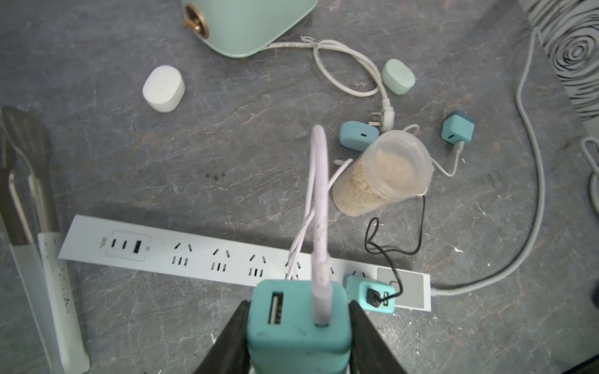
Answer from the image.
### Moving the center of a region of interest from the power strip over to the teal charger block @ (292, 346), is the horizontal move to the right or left?
Right

### If something were placed exactly halfway between the teal charger block @ (292, 346) and the power strip, would it appear to the right of the teal charger block @ (292, 346)?
No

